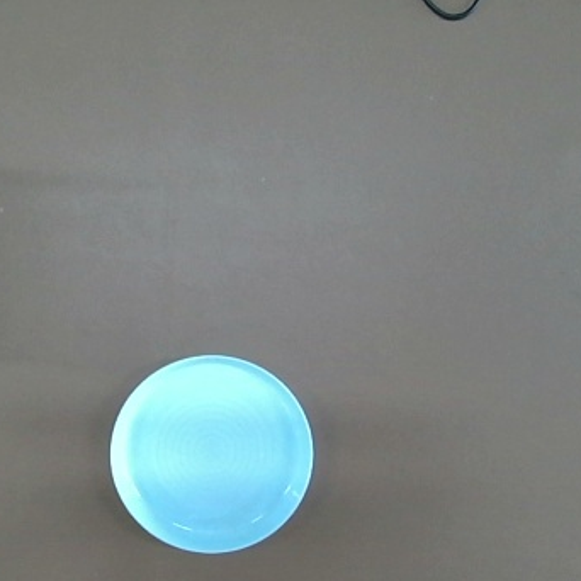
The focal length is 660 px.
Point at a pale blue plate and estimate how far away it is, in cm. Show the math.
Position in the image: (213, 435)
Edge pixels: (111, 454), (311, 454)
Size in pixels = 311 − 111 = 200 px
Actual size ≈ 18.3 cm
Distance from the camera = focal length × actual size / size in pixels = 660 × 18.3 / 200 = 60.4 cm
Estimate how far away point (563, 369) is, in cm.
60.3
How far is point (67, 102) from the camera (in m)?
0.581
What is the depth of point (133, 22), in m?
0.572
